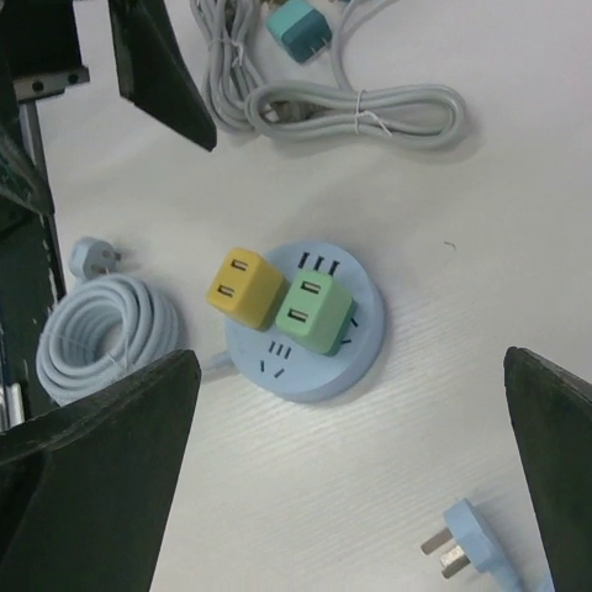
If the gripper moves 20 cm in the direction it points, is it still short of the yellow plug, or not? (Y/N)

N

Is the socket at (307, 376) positioned less than 30 cm from the arm's fingertips? (Y/N)

Y

How far should you strafe to line up with the yellow plug? (Unit: centimetres) Round it.

left: 6 cm

